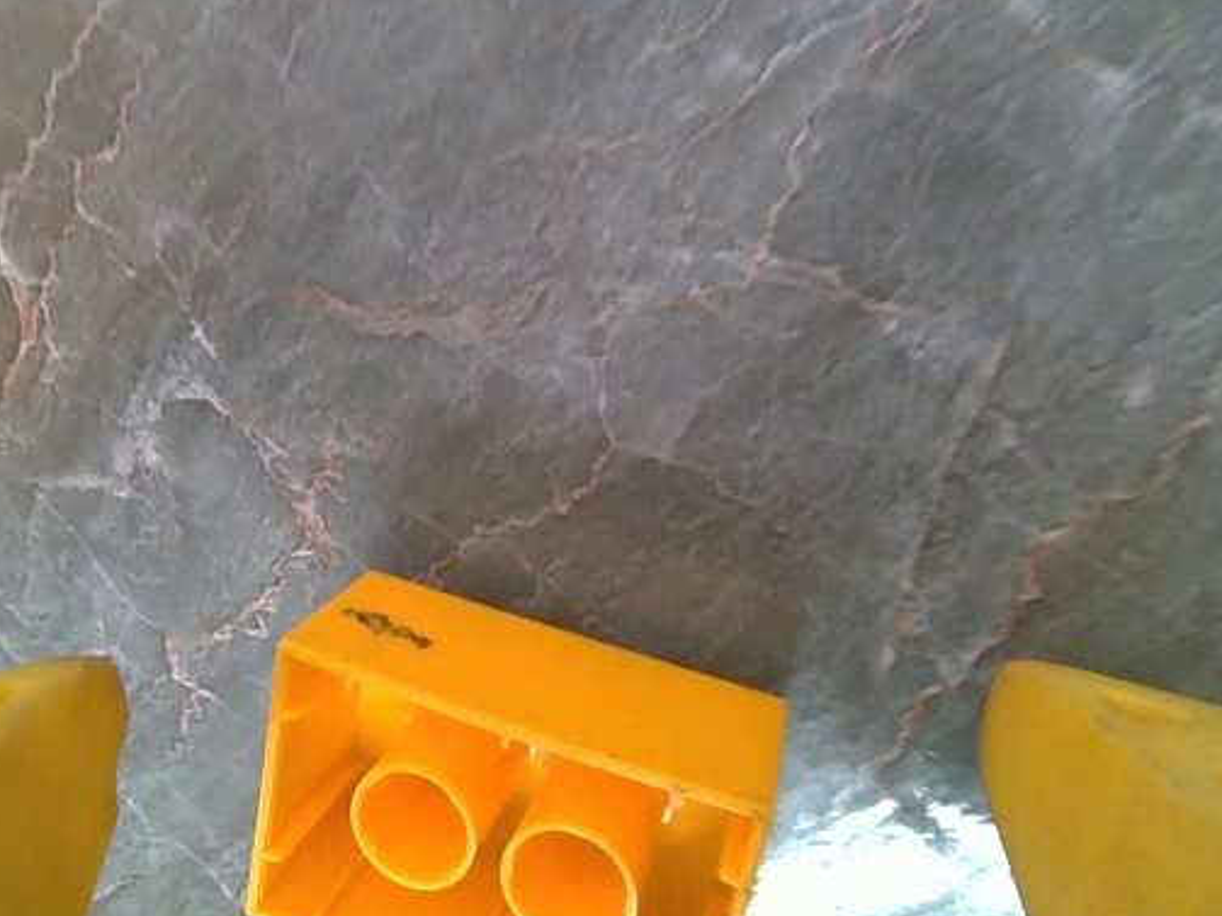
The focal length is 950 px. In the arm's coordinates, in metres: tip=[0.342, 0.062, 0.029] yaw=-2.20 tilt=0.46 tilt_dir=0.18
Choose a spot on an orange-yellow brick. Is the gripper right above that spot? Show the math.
Orange-yellow brick: at (521, 786)
Going straight down, the gripper lands at: (557, 708)
Gap right in the picture ≈ -0.005 m
Gap up in the picture ≈ -0.012 m
Picture right, in the arm's axes = (cos(yaw), sin(yaw)) = (cos(-2.20), sin(-2.20)) = (-0.589, -0.808)
Picture up, in the arm's axes = (-sin(yaw), cos(yaw)) = (0.808, -0.589)
Move = gap right × picture right + gap up × picture up = -0.005 × (-0.589, -0.808) + (-0.012) × (0.808, -0.589) = (-0.007, 0.011) m
New position = tip + move = (0.342, 0.062) + (-0.007, 0.011) = (0.335, 0.073) m
Length of the move = √((-0.007)² + 0.011²) = 0.013 m
Lined up (within 0.02 m)? 0.013 < 0.02, so yes
